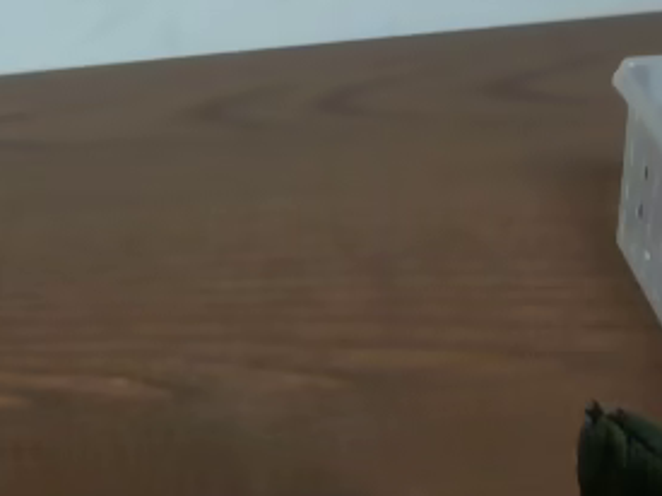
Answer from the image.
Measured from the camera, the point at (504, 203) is 43.1 centimeters away.
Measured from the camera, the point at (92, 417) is 31.5 centimeters away.
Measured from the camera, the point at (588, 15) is 62.1 centimeters away.
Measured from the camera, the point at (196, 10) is 57.7 centimeters away.
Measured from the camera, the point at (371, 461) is 30.0 centimeters away.
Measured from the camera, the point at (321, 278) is 38.4 centimeters away.
